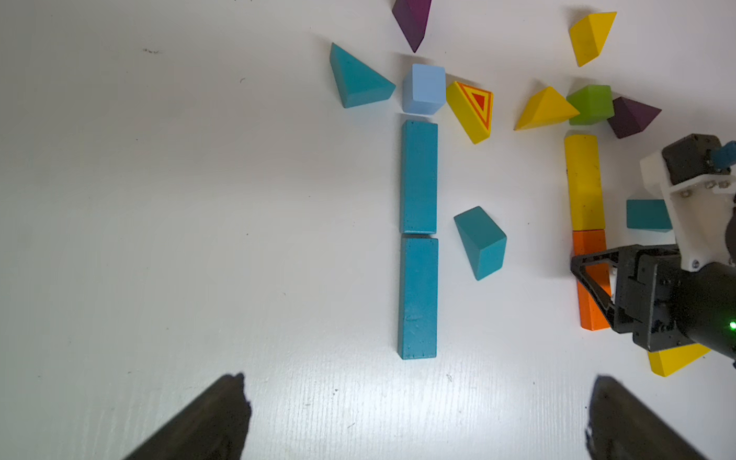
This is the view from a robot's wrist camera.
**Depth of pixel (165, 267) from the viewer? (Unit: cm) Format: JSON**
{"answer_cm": 27.0}

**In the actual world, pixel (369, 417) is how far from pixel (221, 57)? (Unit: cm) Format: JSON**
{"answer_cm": 28.5}

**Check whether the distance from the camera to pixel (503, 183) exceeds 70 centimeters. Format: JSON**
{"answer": false}

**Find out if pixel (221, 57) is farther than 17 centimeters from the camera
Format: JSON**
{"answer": true}

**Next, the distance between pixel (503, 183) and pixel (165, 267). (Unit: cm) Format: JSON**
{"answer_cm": 27.9}

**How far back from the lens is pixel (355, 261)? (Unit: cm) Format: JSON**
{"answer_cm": 29.2}

